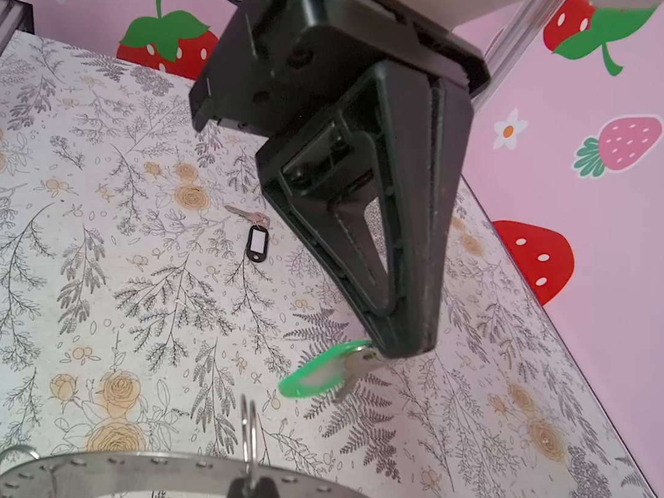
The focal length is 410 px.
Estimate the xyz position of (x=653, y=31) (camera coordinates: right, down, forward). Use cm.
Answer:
(38.0, -24.5, 59.7)

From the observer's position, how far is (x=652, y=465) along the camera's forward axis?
0.511 meters

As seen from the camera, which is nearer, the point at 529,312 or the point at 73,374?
the point at 73,374

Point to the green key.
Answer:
(322, 371)

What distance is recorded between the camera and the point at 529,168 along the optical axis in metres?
0.707

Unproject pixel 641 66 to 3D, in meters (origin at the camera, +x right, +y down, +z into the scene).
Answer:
(0.372, -0.210, 0.603)

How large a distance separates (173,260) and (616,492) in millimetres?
481

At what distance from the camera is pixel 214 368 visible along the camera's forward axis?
32.3 cm

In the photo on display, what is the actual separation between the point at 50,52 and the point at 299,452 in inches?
21.33

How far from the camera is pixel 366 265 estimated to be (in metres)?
0.152

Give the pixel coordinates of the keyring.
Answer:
[119,476]

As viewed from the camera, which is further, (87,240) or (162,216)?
(162,216)

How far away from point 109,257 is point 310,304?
0.199 m

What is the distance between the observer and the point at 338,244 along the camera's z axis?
0.496ft

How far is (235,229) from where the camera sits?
436mm

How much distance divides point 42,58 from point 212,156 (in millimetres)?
246

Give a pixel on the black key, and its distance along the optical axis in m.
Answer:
(256, 241), 0.435 m

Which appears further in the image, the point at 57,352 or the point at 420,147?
the point at 57,352

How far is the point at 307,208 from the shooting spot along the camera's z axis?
15.5 centimetres

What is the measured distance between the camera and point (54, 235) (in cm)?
32.5
